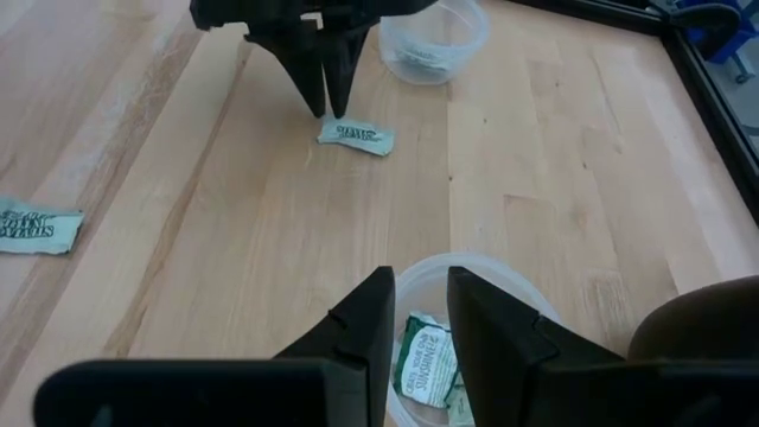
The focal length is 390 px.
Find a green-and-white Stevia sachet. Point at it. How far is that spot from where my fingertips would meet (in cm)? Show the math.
Where the fingertips would meet: at (420, 281), depth ≈ 10.9 cm
Green-and-white Stevia sachet: at (425, 368), depth ≈ 22.4 cm
Ahead = object depth − fingertip depth = 22.4 − 10.9 = 11.5 cm
Right of the fingertips ≈ 1.4 cm
Down from the fingertips ≈ 7.0 cm
Total distance = √(ahead² + right² + down²) = √(11.5² + 1.4² + 7.0²) = 13.5 cm
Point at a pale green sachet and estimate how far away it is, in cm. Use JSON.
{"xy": [38, 229], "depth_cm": 23.3}
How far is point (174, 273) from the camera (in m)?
0.237
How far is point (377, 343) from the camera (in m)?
0.067
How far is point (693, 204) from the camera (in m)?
0.357
